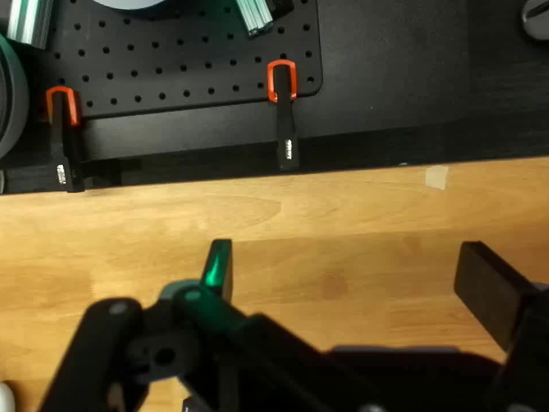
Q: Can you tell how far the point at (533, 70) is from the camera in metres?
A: Approximately 1.202 m.
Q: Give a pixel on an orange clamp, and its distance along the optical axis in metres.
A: (282, 86), 0.428 m
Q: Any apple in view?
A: no
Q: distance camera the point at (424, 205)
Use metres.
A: It's about 0.471 m away.
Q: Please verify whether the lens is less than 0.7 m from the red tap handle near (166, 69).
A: This photo doesn't show any red tap handle.
